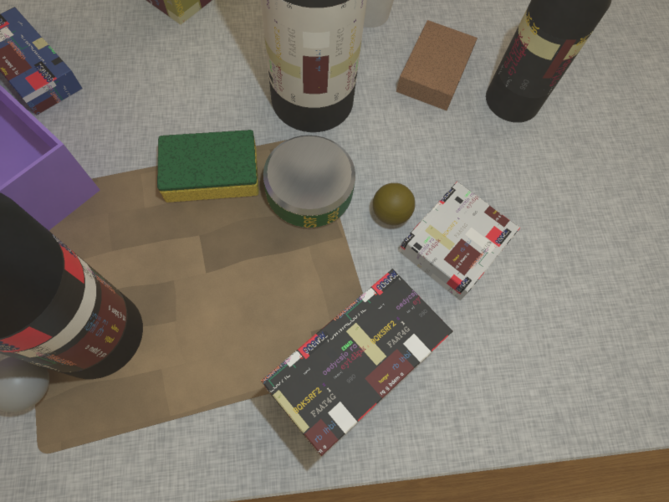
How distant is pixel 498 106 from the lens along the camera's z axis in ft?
1.705

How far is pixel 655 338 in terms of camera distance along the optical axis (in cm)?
44.6

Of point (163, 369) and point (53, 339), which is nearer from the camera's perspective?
point (53, 339)

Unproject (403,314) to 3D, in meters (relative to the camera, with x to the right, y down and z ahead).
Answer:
(0.051, 0.047, 0.364)

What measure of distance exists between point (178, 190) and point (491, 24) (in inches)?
16.12

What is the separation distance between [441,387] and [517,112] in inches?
11.56

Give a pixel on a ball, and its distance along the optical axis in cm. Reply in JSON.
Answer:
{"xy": [394, 203], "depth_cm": 44.2}

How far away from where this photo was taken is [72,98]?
51.2 centimetres

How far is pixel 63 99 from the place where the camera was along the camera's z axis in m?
0.509

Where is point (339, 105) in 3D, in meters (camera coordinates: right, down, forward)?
(0.005, -0.143, 0.484)

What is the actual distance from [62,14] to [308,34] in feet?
1.120

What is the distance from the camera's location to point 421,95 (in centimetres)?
52.5

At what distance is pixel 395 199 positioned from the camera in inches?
17.38

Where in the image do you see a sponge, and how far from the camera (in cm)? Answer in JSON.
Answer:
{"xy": [207, 166], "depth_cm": 45.6}

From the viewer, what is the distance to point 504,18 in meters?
0.585

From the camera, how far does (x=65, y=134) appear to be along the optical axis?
0.495 m

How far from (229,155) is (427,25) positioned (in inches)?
10.50

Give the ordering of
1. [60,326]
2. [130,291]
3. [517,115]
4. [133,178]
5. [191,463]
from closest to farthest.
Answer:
[60,326]
[191,463]
[130,291]
[133,178]
[517,115]

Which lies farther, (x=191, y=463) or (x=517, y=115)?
(x=517, y=115)

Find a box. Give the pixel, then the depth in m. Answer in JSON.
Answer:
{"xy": [458, 240], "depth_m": 0.444}
